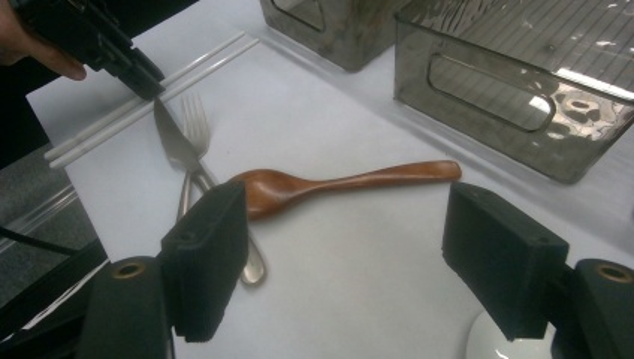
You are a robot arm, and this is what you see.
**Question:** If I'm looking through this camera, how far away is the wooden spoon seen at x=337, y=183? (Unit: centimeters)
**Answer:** About 23.6 cm.

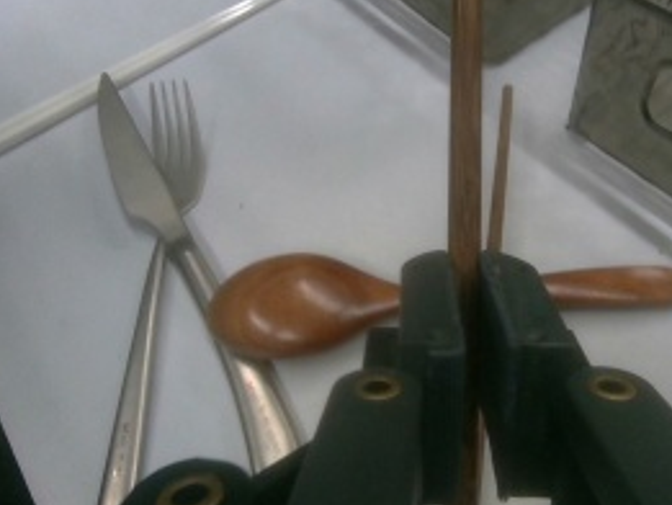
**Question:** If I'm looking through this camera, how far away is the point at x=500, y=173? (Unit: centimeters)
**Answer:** About 24.1 cm.

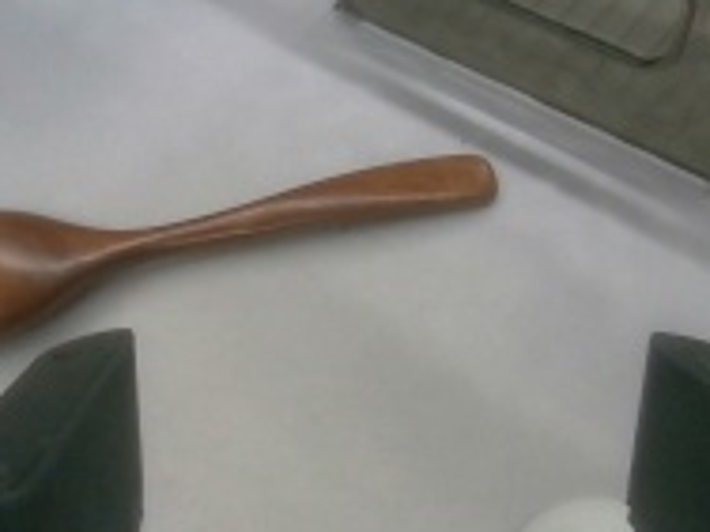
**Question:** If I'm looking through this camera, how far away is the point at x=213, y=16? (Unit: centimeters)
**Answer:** About 29.1 cm.

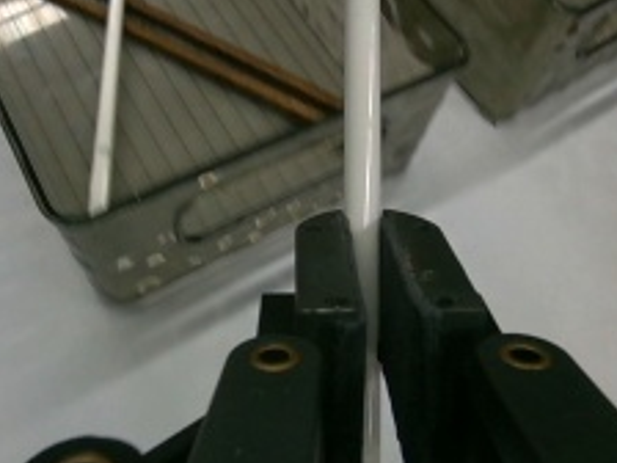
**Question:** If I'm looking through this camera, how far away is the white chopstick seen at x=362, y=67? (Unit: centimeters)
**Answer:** About 9.3 cm.

